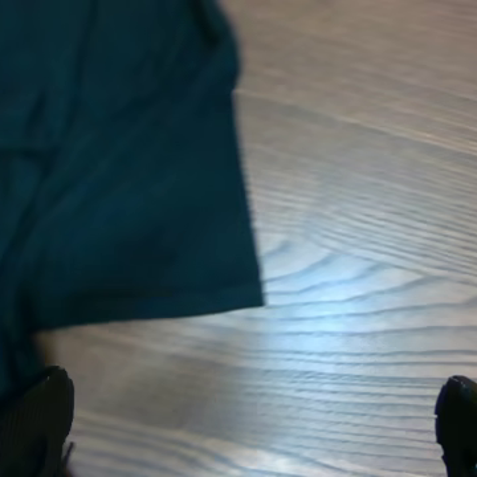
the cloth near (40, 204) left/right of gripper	left
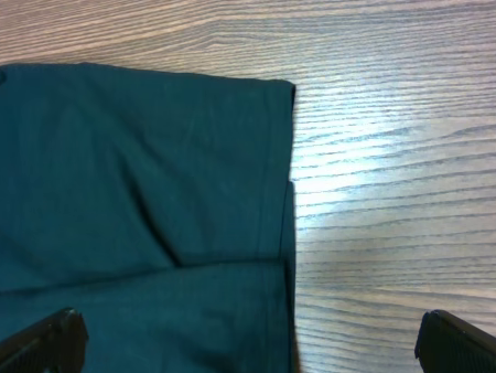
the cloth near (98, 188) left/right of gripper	left
